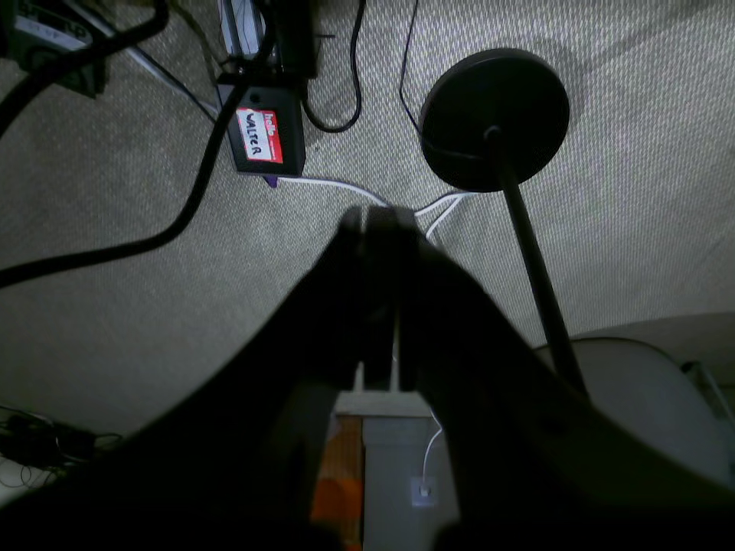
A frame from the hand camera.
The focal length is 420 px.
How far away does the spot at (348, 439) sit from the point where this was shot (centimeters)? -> about 156.3 centimeters
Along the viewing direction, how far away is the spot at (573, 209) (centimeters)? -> about 75.2 centimeters
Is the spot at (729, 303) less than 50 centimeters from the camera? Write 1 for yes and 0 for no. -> 0
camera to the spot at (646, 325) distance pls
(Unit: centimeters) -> about 103.8 centimeters
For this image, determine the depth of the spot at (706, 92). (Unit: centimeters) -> about 58.1 centimeters
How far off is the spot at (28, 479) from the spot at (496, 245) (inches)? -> about 99.3 inches
